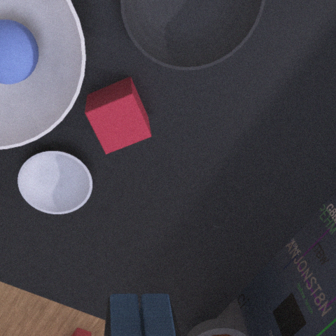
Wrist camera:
[request] Determine the left-right offset of the ball at x=6, y=52 from the fingertips.
[reply] left by 87 millimeters
[request] Report fingertip-to-block range.
[reply] about 322 millimeters
[request] Report the depth value at the ball at x=6, y=52.
[reply] about 376 millimeters
